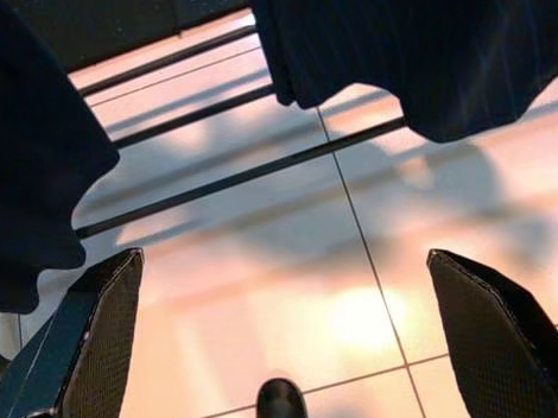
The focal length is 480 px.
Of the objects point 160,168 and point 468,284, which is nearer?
point 468,284

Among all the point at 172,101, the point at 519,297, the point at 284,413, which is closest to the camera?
the point at 519,297

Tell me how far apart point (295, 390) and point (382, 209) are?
0.927ft

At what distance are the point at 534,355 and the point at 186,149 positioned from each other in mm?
742

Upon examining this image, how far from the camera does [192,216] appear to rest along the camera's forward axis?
750 millimetres

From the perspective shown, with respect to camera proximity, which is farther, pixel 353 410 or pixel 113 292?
pixel 353 410

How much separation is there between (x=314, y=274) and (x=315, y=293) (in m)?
0.027

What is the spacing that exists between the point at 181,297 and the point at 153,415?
0.551 feet

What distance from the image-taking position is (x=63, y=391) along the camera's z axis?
0.217 ft

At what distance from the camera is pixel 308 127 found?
76.6cm

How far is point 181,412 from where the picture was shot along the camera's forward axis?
67.3cm

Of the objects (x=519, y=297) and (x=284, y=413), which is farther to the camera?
(x=284, y=413)

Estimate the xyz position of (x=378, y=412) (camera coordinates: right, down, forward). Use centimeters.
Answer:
(12.9, 26.6, 64.3)

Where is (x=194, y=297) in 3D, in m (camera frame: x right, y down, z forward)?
(-0.128, 0.132, 0.718)

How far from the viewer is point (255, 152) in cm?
76.5

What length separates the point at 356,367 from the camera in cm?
66.1

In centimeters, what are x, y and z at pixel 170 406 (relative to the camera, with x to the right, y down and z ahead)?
(-15.4, 28.0, 67.7)

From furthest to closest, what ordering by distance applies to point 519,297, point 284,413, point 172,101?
1. point 172,101
2. point 284,413
3. point 519,297

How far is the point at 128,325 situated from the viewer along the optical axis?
9.7 centimetres

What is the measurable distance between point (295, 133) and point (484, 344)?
690mm

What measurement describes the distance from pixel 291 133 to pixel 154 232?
0.266m

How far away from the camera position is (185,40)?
89.3 cm

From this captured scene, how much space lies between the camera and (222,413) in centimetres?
66.5
